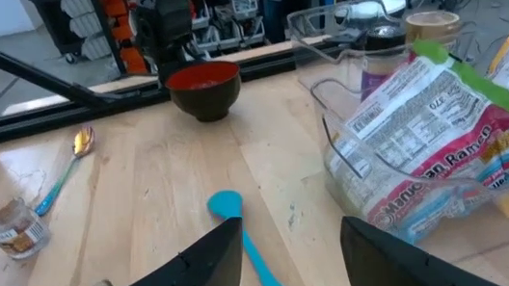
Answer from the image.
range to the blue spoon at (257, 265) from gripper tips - 16.0 centimetres.
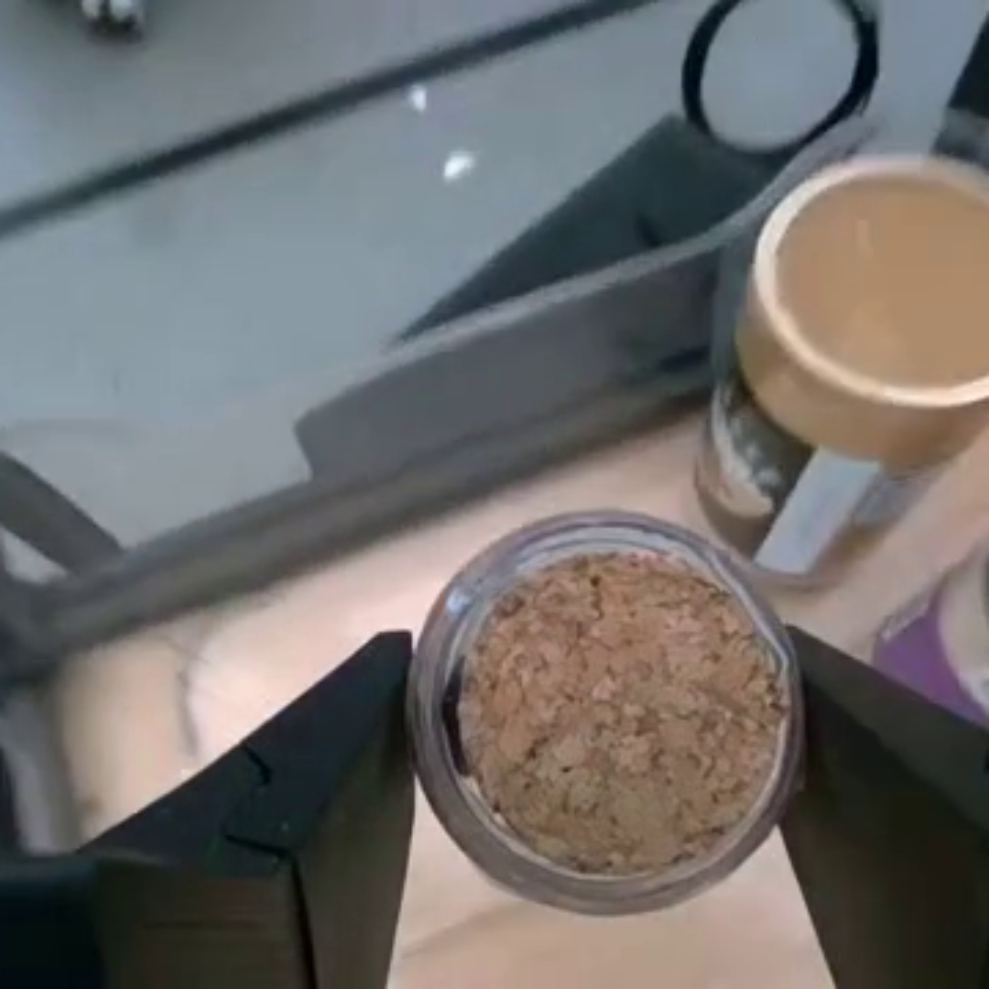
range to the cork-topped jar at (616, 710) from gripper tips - 2.5 centimetres.
